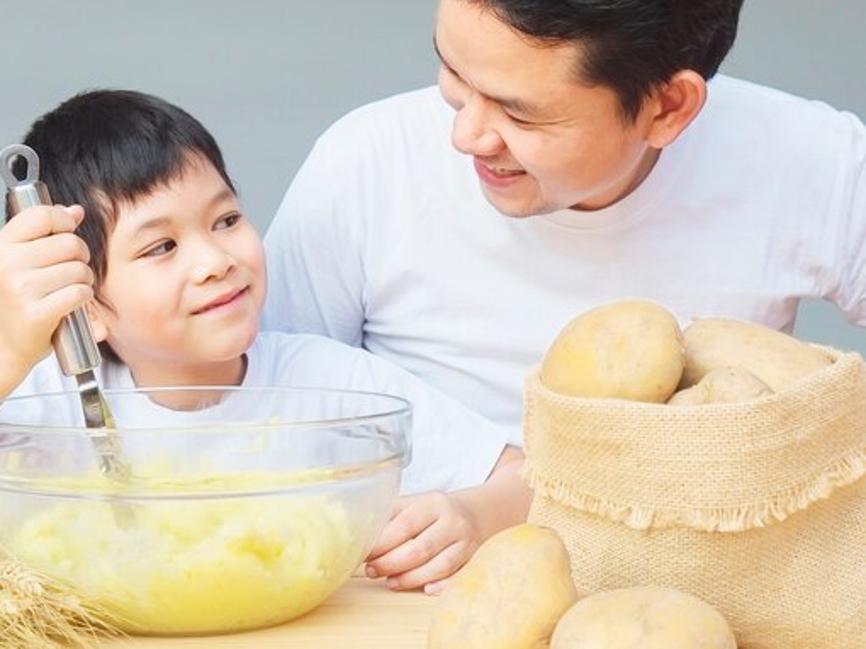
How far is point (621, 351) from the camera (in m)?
0.886
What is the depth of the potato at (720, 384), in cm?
87.8
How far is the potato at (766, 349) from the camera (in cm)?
92.6
